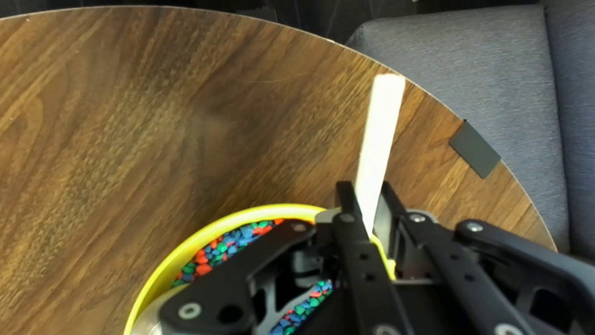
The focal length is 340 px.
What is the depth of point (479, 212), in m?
0.305
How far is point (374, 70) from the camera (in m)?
0.274
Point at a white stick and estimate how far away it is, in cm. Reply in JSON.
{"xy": [389, 83], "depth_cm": 13.4}
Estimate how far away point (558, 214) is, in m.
1.088
